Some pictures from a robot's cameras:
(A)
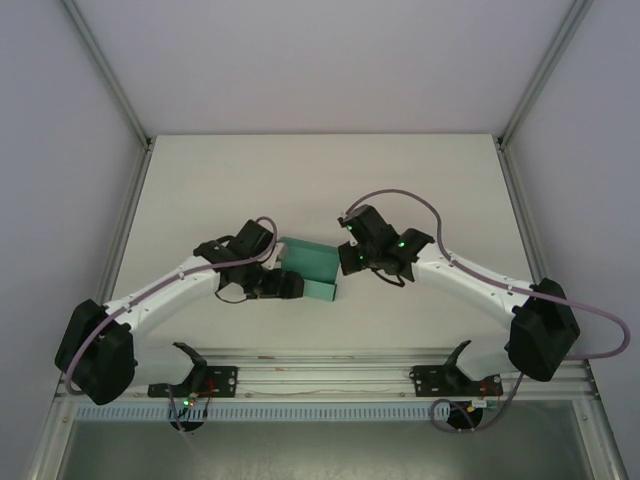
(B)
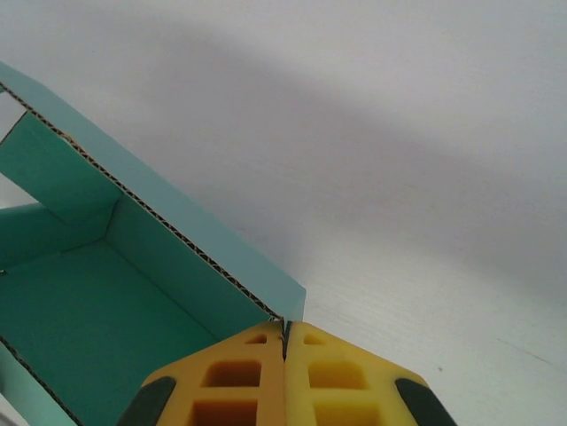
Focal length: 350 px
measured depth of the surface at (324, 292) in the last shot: 21.7 centimetres
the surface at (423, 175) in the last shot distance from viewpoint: 21.4 centimetres
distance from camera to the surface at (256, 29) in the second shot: 25.1 centimetres
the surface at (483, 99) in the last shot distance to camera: 21.2 centimetres
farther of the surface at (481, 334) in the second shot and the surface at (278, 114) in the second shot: the surface at (278, 114) in the second shot
